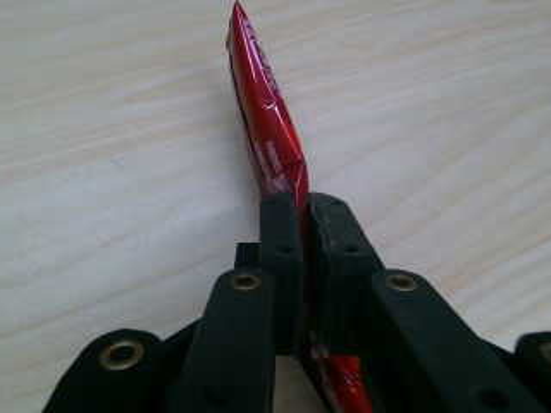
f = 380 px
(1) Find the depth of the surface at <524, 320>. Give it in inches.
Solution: 4.8 inches.
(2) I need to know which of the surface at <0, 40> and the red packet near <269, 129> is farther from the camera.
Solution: The surface at <0, 40>.
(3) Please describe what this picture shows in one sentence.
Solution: A black robotic gripper grasps a shiny red packet above a pale surface with a wood-grain pattern.
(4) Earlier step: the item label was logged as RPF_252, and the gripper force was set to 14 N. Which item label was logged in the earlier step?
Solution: The item label logged was RPF_252.
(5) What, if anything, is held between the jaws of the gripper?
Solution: A shiny red packet
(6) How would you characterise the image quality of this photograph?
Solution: Somewhat soft and low in resolution
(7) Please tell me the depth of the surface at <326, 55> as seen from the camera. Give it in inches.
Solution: 6.3 inches.
